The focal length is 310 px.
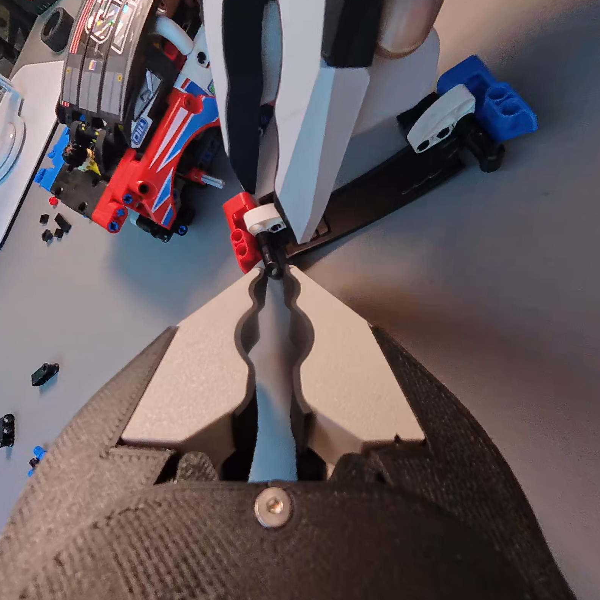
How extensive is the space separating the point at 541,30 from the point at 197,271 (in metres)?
0.193

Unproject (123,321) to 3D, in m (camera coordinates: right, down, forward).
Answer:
(-0.119, 0.014, 0.195)

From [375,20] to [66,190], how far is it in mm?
181

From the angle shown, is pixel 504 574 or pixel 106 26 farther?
pixel 106 26

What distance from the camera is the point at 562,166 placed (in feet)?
0.404

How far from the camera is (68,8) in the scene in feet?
1.116

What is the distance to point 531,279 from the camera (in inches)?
4.69

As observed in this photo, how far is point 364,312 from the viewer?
0.139 meters

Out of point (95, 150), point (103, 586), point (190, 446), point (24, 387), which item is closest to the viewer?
point (103, 586)

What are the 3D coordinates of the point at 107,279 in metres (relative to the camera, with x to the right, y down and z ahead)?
(-0.141, -0.015, 0.210)

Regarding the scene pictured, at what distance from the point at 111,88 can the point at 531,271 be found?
0.658ft

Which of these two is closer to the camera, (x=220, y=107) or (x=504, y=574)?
(x=504, y=574)

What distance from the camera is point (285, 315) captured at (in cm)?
15.2

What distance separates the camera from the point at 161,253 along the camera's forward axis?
195mm

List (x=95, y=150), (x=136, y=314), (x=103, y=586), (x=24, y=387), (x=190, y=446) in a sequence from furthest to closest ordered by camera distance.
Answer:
(x=24, y=387)
(x=136, y=314)
(x=95, y=150)
(x=190, y=446)
(x=103, y=586)

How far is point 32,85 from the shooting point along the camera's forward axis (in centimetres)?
32.8

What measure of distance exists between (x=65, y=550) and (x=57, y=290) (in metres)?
0.252

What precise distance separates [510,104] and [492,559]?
0.139 m

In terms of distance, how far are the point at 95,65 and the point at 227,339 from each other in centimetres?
16.6

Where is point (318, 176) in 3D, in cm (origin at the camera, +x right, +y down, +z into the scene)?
(0.6, -4.1, 10.3)

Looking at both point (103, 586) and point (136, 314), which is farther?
point (136, 314)

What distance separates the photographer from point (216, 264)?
17.6 centimetres

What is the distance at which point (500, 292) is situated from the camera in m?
0.122
